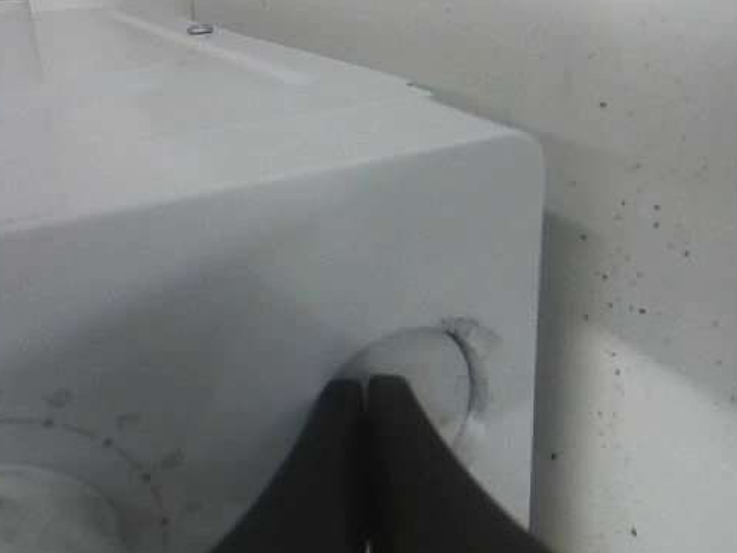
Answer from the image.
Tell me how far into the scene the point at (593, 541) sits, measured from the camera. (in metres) 0.160 metres.
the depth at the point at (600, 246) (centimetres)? 14.1 centimetres.
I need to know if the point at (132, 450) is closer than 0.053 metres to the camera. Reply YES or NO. NO.
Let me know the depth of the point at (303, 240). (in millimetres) 104 millimetres.
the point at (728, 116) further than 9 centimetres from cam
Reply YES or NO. YES.
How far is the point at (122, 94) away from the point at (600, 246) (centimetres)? 9.8 centimetres.
